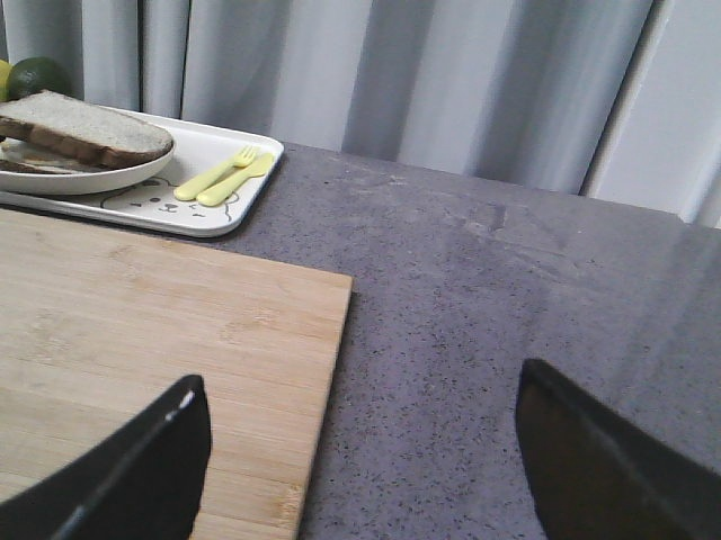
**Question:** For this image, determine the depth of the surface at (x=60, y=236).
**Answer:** 423 millimeters, roughly.

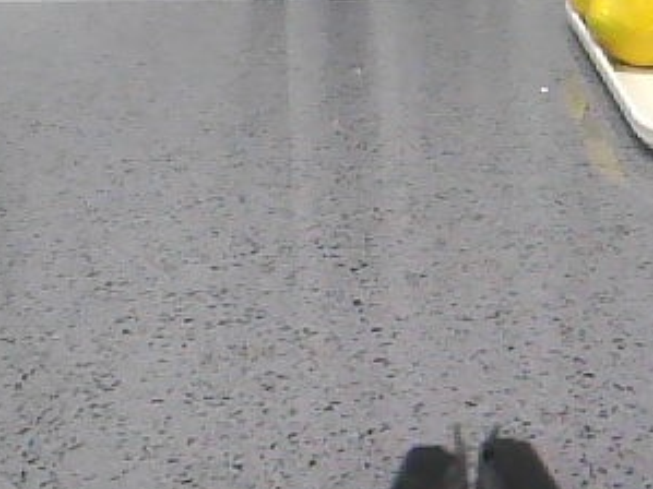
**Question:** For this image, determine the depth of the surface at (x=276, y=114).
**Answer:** 492 millimeters, roughly.

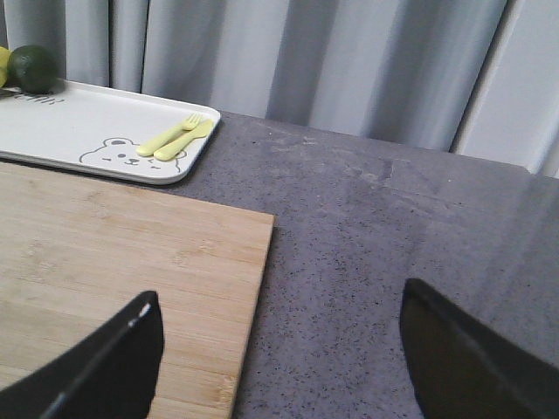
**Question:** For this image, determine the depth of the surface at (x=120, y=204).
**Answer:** 413 millimeters, roughly.

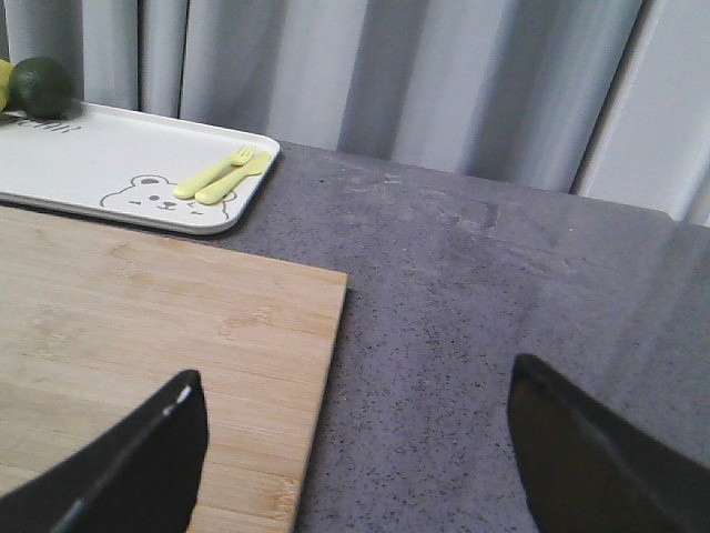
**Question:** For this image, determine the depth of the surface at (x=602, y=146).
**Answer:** 718 millimeters, roughly.

